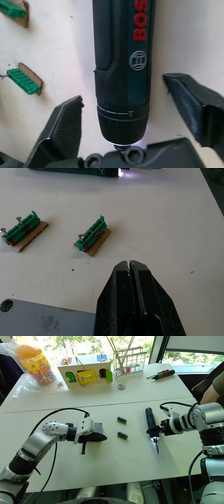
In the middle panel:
[INFO] measured depth of the lid near <38, 325>: 9.3 centimetres
[INFO] the spot at pixel <78, 228> camera depth: 20.5 centimetres
[INFO] camera depth of the spot at pixel <150, 298>: 6.4 centimetres
